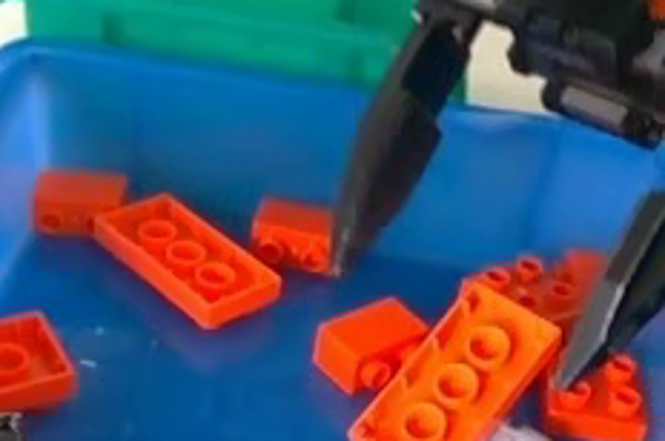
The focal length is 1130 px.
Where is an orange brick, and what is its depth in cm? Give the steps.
Pixel: (460, 385)
Opposite edges: (414, 353), (501, 423)
Size in the image = sqrt((501 - 414)^2 + (423 - 353)^2) = 112 px
Real size ≈ 3.2 cm
Distance = focal length * real size / size in the image = 1130 * 3.2 / 112 = 32.3 cm
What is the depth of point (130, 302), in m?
0.358
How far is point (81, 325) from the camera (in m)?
0.347
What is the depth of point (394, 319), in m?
0.346
